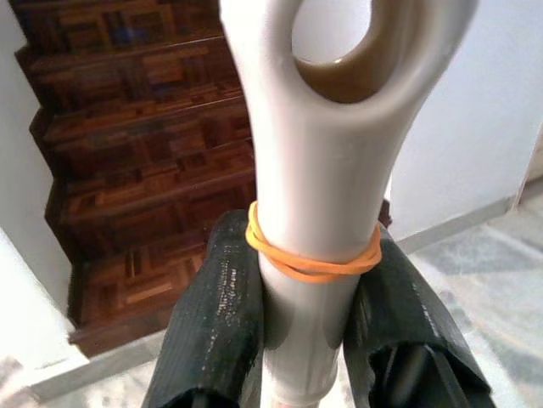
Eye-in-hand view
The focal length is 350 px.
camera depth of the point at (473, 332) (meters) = 0.89
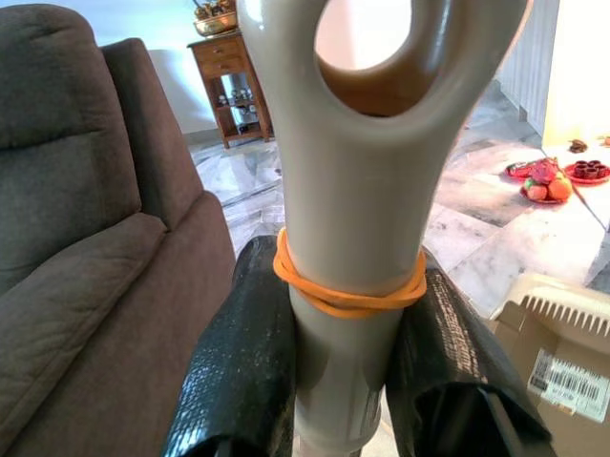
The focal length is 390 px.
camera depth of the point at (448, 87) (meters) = 0.06
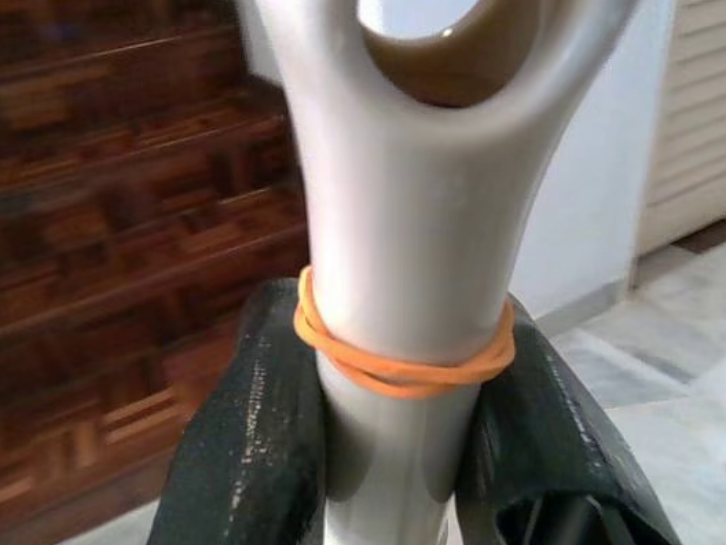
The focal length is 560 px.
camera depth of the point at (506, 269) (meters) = 0.06
